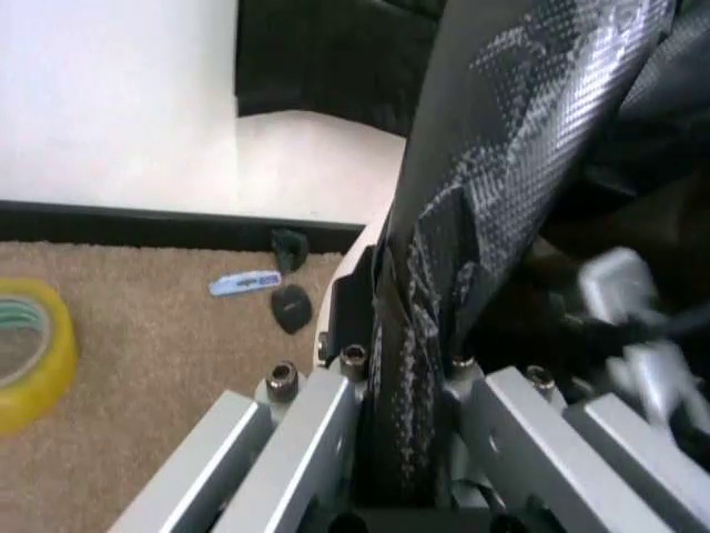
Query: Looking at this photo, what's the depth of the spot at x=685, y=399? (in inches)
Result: roughly 5.6 inches
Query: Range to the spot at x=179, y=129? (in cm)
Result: roughly 44.6 centimeters
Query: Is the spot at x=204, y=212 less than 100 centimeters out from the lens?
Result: yes
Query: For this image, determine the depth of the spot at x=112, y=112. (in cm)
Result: roughly 40.9 centimeters
